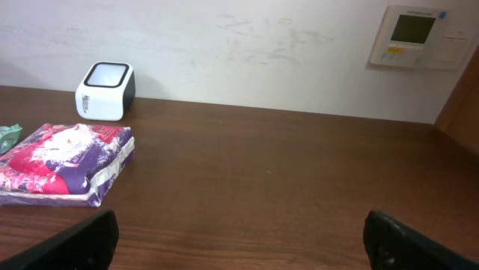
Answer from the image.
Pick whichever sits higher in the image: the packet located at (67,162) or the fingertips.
The packet located at (67,162) is higher in the image.

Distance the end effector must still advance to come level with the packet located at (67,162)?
Along where the gripper points, the separation between its tips and the packet located at (67,162) is 7 in.

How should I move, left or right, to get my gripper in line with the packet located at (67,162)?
From the hand's current position, the packet located at (67,162) is to the left.

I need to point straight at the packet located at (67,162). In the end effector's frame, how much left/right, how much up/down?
Aligning the claw with the packet located at (67,162) in the tool frame takes 8 in left and 3 in down.

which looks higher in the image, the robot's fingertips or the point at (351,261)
The robot's fingertips are higher in the image.

